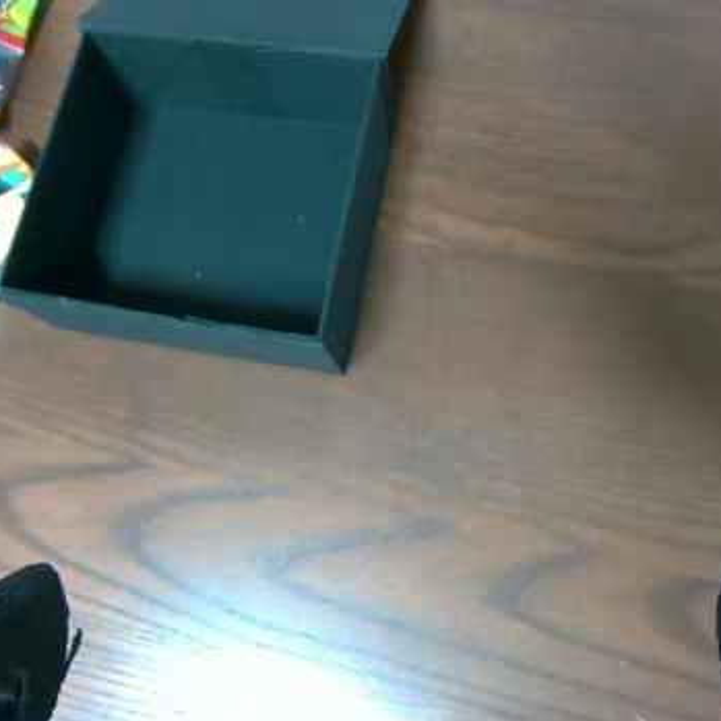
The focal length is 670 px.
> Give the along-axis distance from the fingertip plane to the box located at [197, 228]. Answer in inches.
15.5 inches.
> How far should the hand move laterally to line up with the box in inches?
5.2 inches to the left.
